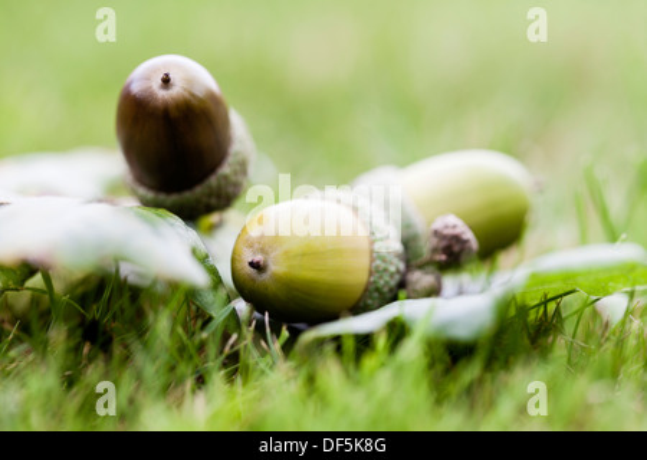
Tell me how far into the scene the green acorn at (x=460, y=196) sits, measured from the camera. (Unit: cm) Round it.
~20cm
Is the spot at (x=344, y=227) more than 7.1cm from where the picture was taken?
Yes
how far away is the brown acorn at (x=181, y=138) from the camera in this shot
(Unit: cm) Round it.
~17cm
From the green acorn at (x=460, y=196), how far is the brown acorn at (x=181, y=138) (cm)? Round it.
~5cm
What's the distance between the spot at (x=545, y=266) and the spot at (x=449, y=256) (cm)? Round it.
~2cm
Is the spot at (x=545, y=266) more than 8.1cm from where the picture was taken?
Yes
Depth reading at the spot at (x=449, y=256) (cm)? Round it.
~18cm
